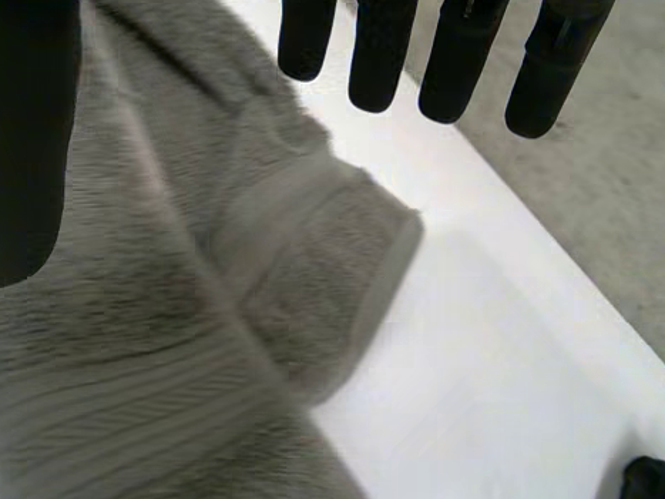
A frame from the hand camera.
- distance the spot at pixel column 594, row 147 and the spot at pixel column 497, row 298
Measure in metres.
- 0.256 m
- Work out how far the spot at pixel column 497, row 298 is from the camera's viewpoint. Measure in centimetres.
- 40.6 cm
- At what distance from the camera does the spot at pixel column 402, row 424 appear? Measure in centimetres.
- 26.2 cm
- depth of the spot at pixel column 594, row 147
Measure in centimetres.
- 57.1 cm
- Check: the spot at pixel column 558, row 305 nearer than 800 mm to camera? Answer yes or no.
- yes
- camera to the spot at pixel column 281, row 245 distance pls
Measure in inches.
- 11.2 in
